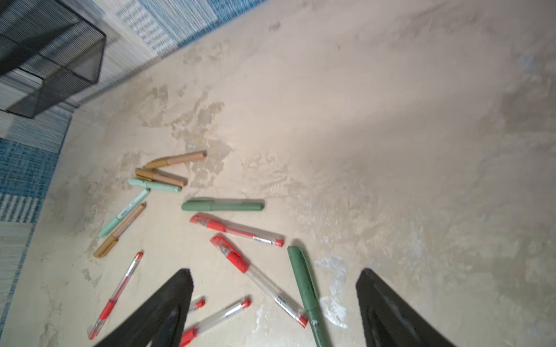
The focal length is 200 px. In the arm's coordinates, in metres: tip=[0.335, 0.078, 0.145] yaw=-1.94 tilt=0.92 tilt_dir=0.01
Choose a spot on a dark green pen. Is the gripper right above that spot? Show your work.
Dark green pen: pixel (305, 288)
Where the gripper would land: (327, 264)
Offset right in the image ≈ -0.022 m
Offset up in the image ≈ -0.021 m
Image right, in the arm's axes = (cos(yaw), sin(yaw)) = (cos(-1.94), sin(-1.94)) = (-0.361, -0.933)
Image up, in the arm's axes = (-sin(yaw), cos(yaw)) = (0.933, -0.361)
Move = offset right × image right + offset up × image up = -0.022 × (-0.361, -0.933) + (-0.021) × (0.933, -0.361) = (-0.012, 0.028) m
Target = tip + move = (0.335, 0.078) + (-0.012, 0.028) = (0.323, 0.106) m
Distance to move = √((-0.012)² + 0.028²) = 0.030 m
Lined up (within 0.02 m)? 0.030 ≥ 0.02, so no
